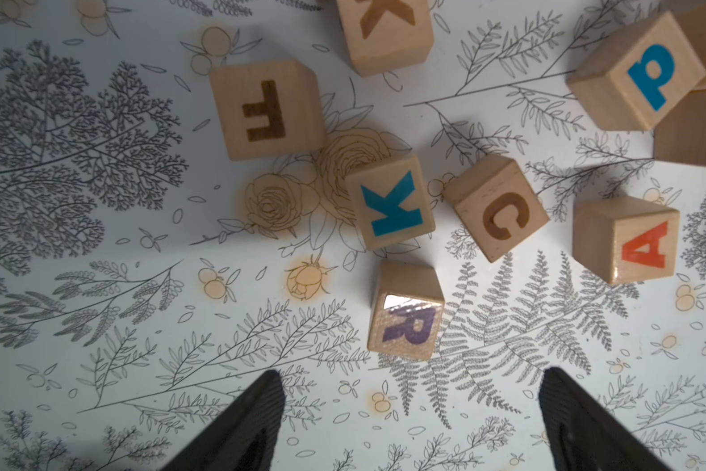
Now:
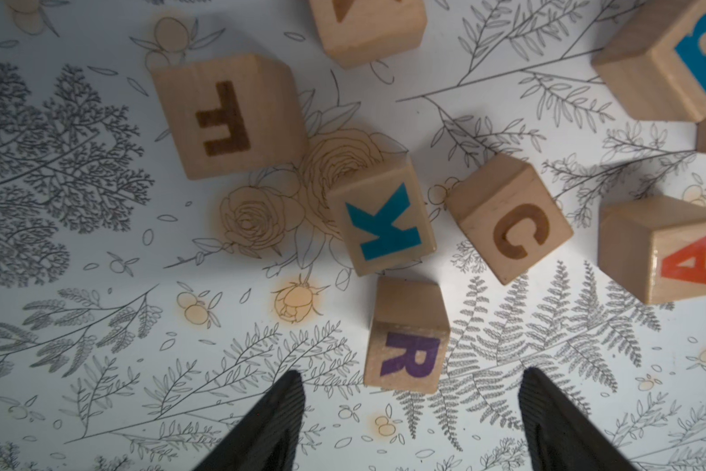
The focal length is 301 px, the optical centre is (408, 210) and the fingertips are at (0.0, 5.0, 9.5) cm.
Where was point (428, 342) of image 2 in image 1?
[425, 312]
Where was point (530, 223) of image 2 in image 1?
[513, 209]
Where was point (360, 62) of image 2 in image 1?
[375, 72]
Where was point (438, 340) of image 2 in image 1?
[434, 310]
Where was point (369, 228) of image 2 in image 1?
[379, 208]
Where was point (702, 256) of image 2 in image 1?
[655, 243]
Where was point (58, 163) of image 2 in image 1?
[104, 146]
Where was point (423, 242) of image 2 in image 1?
[424, 222]
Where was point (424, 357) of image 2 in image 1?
[422, 325]
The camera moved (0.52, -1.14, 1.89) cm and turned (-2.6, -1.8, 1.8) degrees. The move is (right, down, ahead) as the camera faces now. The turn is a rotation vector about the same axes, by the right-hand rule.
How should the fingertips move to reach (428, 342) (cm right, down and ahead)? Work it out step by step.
In image 1: (425, 312)
Lens distortion: small
With the camera's turn undone = (425, 312) rotated by (2.6, 1.8, -1.8) degrees = (437, 296)
Disparity in y = 296 − 342 = -46 px
Pixels from centre = 296 − 210 = 86 px
Depth = (focal length × move down − pixels from centre × move ahead) / disparity = (301 × (-1.14) − 86 × 1.89) / (-46) = (-343.14 − 162.54) / (-46) = -505.68 / (-46) = 11.0 cm
Right of the camera ≈ 0.7 cm
Down from the camera ≈ 4.5 cm
Offset = (right, down, depth) − fingertips = (0.7, 4.5, 11.0) − (0.0, 5.0, 9.5) = (0.7, -0.5, 1.5) cm
Between the fingers? no
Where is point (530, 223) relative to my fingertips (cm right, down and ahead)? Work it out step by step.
In image 1: (513, 209)
Lens distortion: small
With the camera's turn undone = (513, 209) rotated by (2.6, 1.8, -1.8) degrees = (524, 192)
Disparity in y = 192 − 223 = -31 px
Pixels from centre = 192 − 210 = -18 px
Depth = (focal length × move down − pixels from centre × move ahead) / disparity = (301 × (-1.14) − (-18) × 1.89) / (-31) = (-343.14 − (-34.02)) / (-31) = -309.12 / (-31) = 10.0 cm
Right of the camera = (x − centre x) × depth / focal length = (530 − 408) × 10.0 / 301 = 4.1 cm
Down from the camera = (y − centre y) × depth / focal length = (223 − 210) × 10.0 / 301 = 0.4 cm
Offset = (right, down, depth) − fingertips = (4.1, 0.4, 10.0) − (0.0, 5.0, 9.5) = (4.1, -4.6, 0.5) cm
Between the fingers? no
